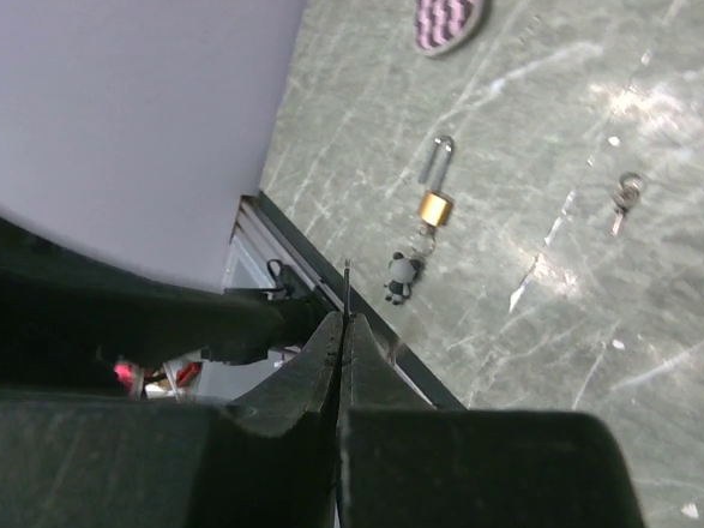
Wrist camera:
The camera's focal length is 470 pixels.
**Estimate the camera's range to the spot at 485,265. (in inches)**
16.3

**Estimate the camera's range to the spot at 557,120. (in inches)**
14.3

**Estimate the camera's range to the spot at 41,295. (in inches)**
6.1

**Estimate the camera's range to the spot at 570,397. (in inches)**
13.7

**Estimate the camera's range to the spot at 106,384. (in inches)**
7.2

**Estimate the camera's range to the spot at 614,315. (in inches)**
12.8

